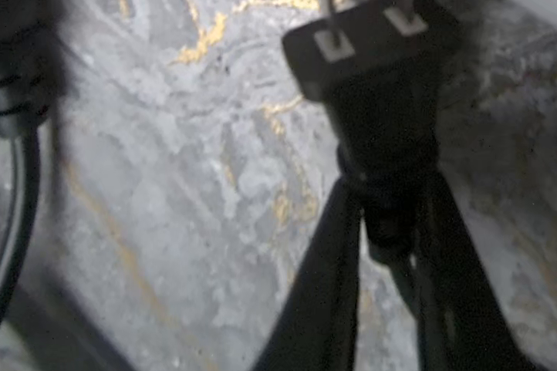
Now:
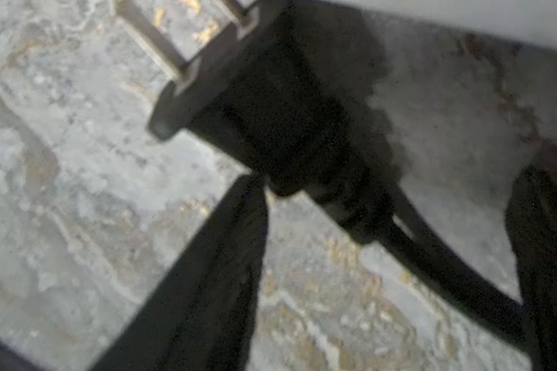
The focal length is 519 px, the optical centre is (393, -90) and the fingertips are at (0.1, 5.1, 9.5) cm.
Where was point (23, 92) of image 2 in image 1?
[312, 128]
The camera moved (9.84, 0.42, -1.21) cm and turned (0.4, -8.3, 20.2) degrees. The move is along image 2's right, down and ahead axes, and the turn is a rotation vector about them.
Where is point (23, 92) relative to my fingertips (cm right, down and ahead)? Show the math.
Match in image 1: (312, 128)
Lens distortion: small
With the camera's turn undone = (312, 128) rotated by (-0.4, 8.3, -20.2) degrees = (467, 133)
Shift in x = 467 - 23 = 444 px
Pixels from centre = 467 - 393 = 74 px
Depth = (focal length × move right - pixels from centre × move ahead) / shift = (519 × 9.84 - 74 × (-1.21)) / 444 = (5106.96 - (-89.54)) / 444 = 5196.5 / 444 = 11.7 cm
Right of the camera ≈ -8.3 cm
Down from the camera ≈ 3.8 cm
From the fingertips = (right, down, depth) - fingertips = (-8.3, 3.8, 11.7) - (0.1, 5.1, 9.5) = (-8.4, -1.3, 2.2) cm
Between the fingers? no
